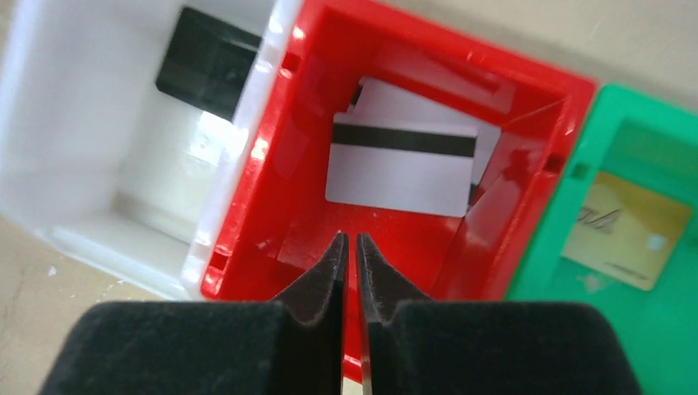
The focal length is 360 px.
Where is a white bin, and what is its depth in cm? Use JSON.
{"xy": [74, 164], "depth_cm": 20.1}
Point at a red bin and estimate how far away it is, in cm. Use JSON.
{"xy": [272, 189], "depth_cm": 16.8}
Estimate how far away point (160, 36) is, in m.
0.224
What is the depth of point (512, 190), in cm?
15.6
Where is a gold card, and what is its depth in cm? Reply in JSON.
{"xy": [627, 230], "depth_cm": 20.7}
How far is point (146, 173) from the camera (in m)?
0.238
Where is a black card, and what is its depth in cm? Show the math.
Position in the image: (210, 62)
Edges: (191, 105), (223, 21)
Apparent size = √((223 - 191)² + (105 - 21)²) = 90 px
Actual size ≈ 5.6 cm
Distance = focal length · actual size / apparent size = 360 · 5.6 / 90 = 22.4 cm
